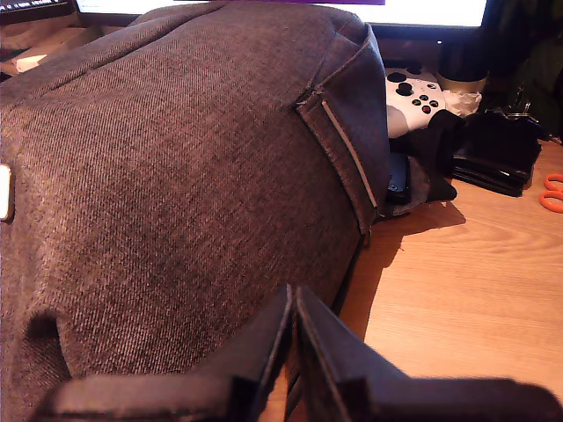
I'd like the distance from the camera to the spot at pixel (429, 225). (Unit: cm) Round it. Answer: around 41 cm
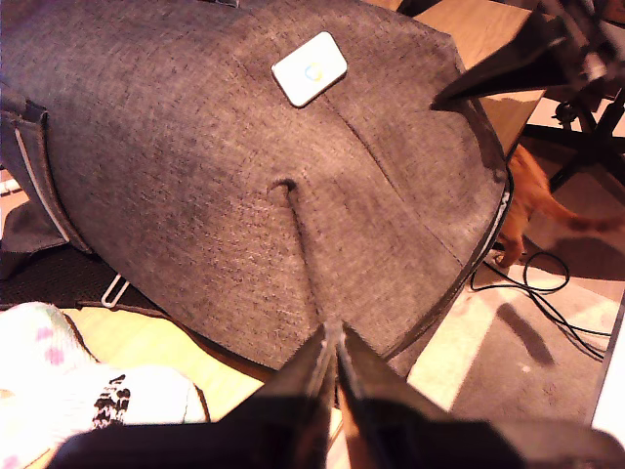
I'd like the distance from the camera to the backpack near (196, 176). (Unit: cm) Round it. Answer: around 25 cm
